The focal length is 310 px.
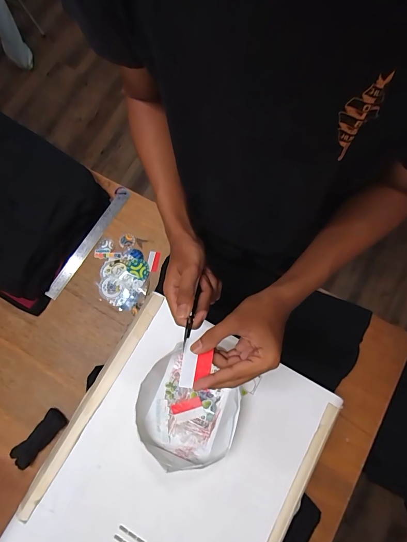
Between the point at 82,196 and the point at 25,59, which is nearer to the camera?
the point at 82,196

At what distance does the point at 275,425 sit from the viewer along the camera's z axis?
21.38 inches

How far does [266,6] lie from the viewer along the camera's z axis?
0.400 metres

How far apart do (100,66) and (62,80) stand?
241 mm

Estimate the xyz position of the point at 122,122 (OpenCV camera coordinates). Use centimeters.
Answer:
(-46.3, -84.5, 173.8)

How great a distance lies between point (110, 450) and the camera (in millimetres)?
526

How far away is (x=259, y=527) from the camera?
1.637 feet

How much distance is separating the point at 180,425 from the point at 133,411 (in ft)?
0.288

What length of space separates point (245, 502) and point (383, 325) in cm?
48.6

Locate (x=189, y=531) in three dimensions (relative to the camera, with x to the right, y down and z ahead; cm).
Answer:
(-2.3, 43.0, 50.3)

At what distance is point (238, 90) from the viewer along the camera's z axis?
1.453ft

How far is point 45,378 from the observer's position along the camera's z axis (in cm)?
71.5

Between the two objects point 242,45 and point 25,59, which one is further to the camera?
point 25,59

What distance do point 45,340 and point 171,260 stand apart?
488 mm

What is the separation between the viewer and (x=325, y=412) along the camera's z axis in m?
0.535

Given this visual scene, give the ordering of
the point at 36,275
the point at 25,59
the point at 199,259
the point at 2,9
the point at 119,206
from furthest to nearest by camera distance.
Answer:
the point at 25,59 → the point at 2,9 → the point at 119,206 → the point at 36,275 → the point at 199,259

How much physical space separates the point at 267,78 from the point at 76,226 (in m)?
0.516

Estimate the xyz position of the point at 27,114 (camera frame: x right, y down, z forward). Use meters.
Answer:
(-0.982, -0.873, 1.701)

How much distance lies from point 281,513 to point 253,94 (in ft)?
2.172

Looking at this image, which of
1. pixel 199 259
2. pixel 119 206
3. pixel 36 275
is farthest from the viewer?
pixel 119 206

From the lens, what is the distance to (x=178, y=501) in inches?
20.28

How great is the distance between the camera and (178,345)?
1.817ft

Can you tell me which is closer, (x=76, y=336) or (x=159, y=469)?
(x=159, y=469)
